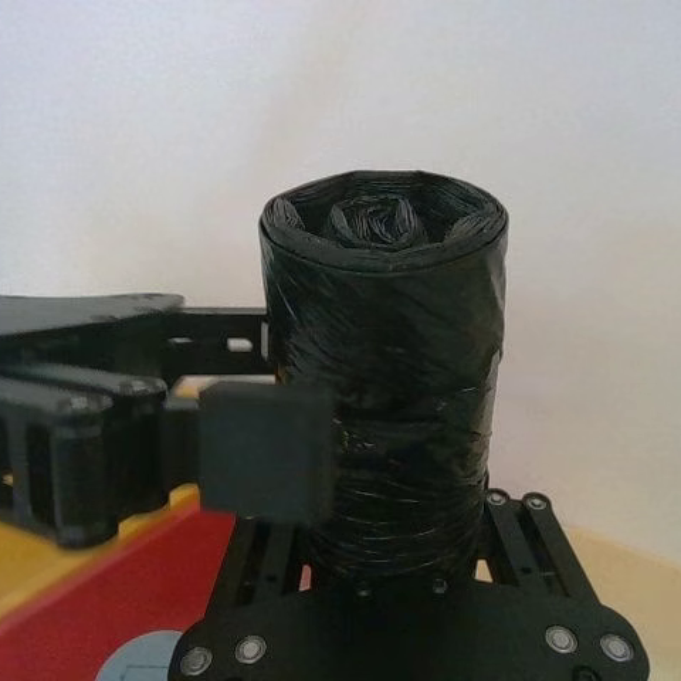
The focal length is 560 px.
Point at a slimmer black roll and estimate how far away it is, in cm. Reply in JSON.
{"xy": [385, 280], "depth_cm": 8.9}
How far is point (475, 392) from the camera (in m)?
0.109
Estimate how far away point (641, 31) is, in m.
0.263
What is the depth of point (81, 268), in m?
0.561
